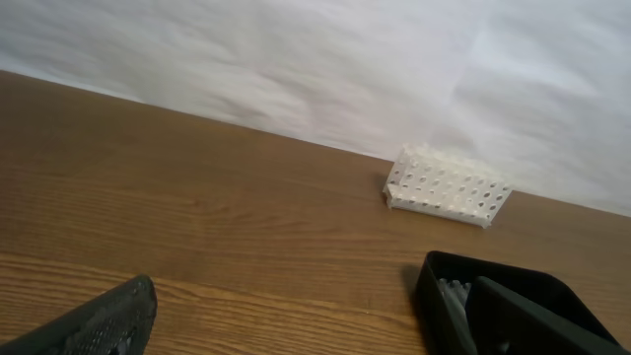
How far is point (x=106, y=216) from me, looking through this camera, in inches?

13 in

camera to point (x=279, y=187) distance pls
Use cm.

47 cm

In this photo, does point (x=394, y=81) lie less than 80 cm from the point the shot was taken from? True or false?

true

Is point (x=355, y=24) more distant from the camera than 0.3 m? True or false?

true

